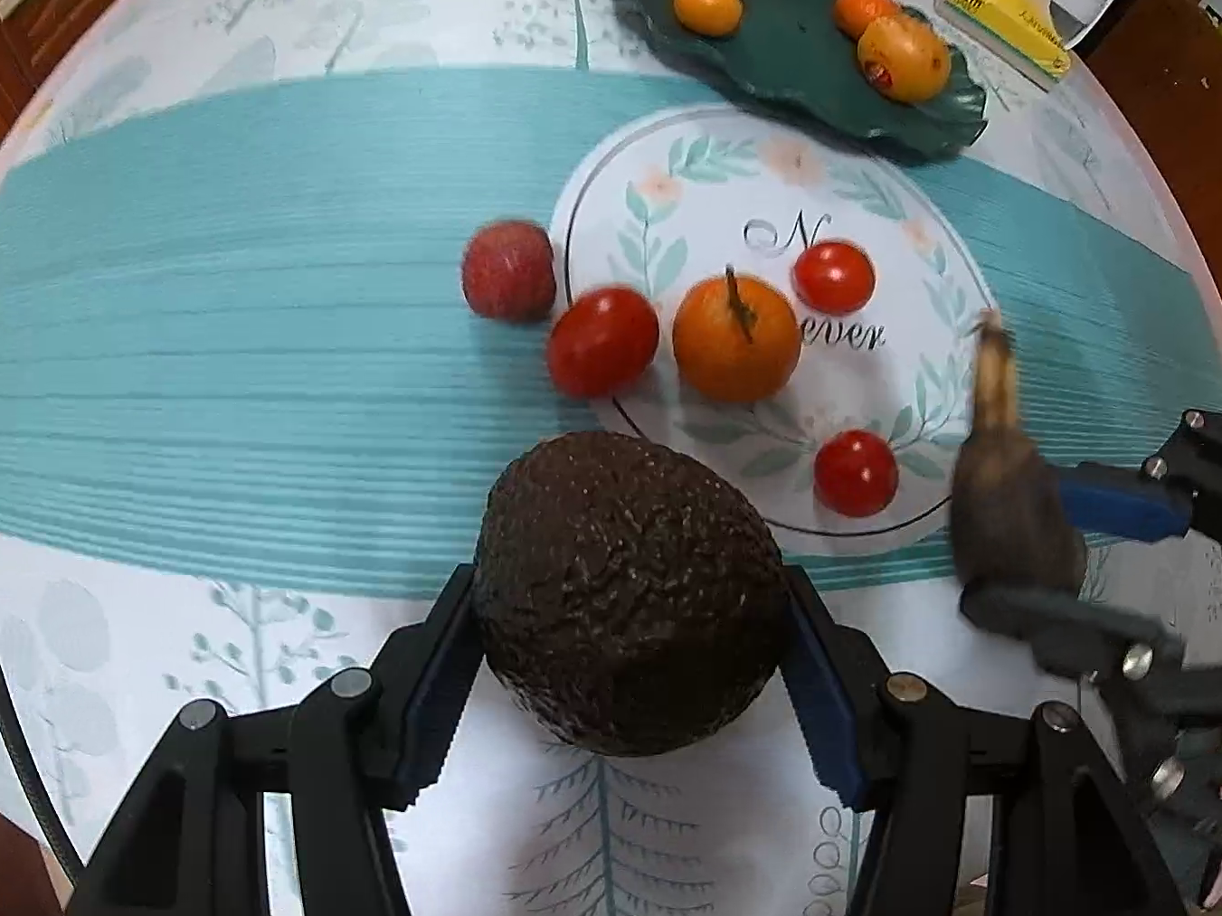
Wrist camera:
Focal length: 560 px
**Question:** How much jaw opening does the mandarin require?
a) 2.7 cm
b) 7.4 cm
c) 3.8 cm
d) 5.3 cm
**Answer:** c

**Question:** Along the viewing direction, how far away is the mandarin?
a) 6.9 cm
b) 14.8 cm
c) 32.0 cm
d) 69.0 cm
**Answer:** b

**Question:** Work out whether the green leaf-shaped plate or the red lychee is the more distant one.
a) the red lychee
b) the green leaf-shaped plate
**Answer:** b

